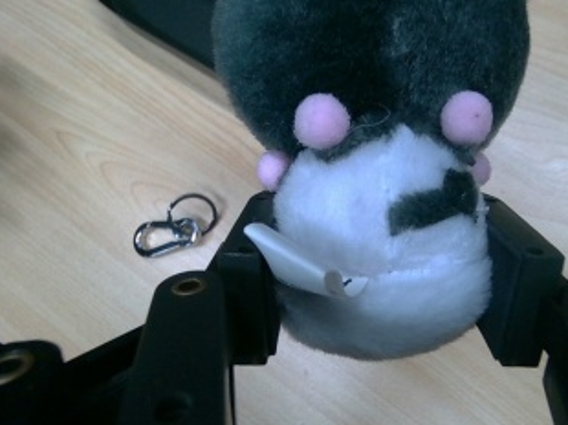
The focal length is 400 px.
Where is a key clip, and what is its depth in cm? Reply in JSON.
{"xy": [185, 229], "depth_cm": 25.0}
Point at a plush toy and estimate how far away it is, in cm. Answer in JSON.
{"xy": [369, 72], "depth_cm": 7.1}
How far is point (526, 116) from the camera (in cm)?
23.6
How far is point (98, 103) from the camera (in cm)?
28.4
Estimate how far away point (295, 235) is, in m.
0.080
